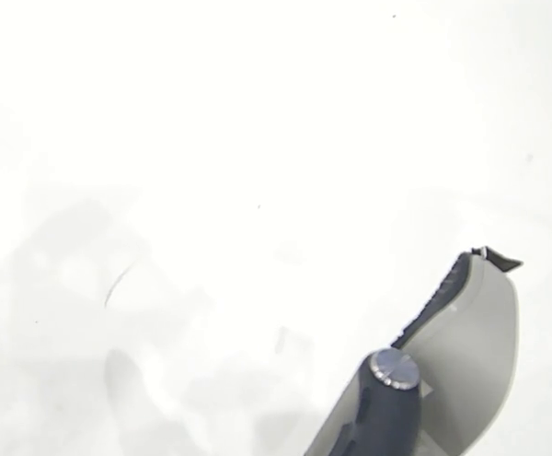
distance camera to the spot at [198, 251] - 210mm.
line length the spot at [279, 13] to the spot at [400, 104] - 88mm.
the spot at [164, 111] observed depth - 240mm.
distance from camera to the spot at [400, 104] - 225mm.
